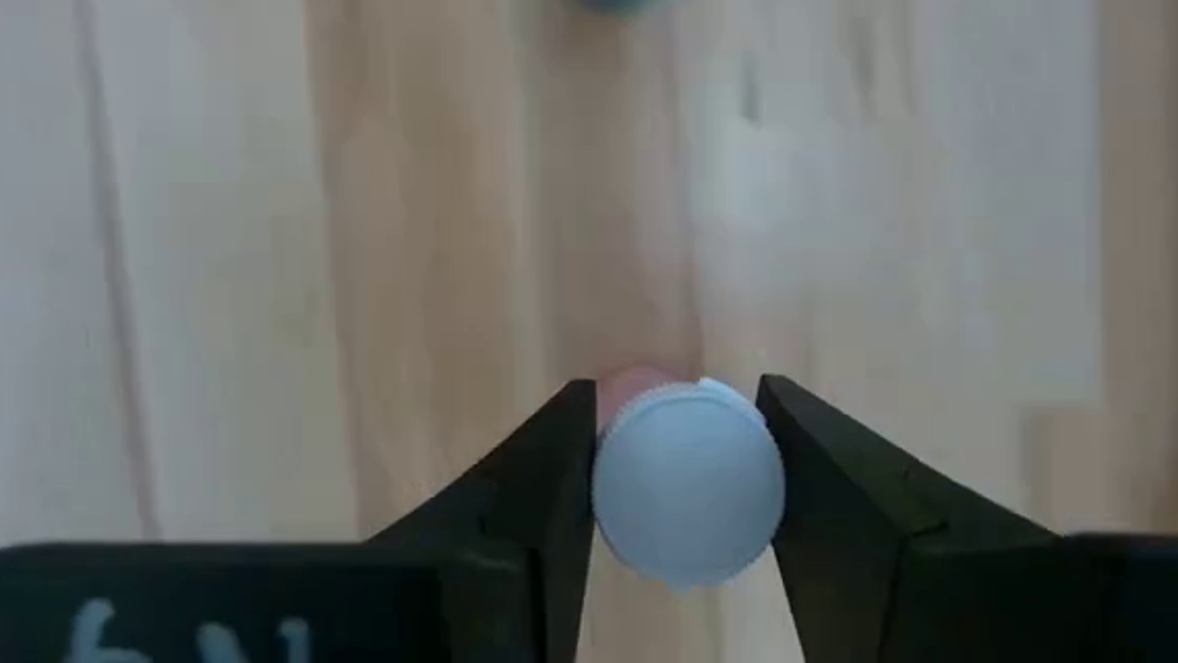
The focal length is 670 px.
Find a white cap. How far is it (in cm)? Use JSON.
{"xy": [688, 485], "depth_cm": 8.6}
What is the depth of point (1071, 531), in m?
0.163
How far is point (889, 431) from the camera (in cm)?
15.5
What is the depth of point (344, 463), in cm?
14.8
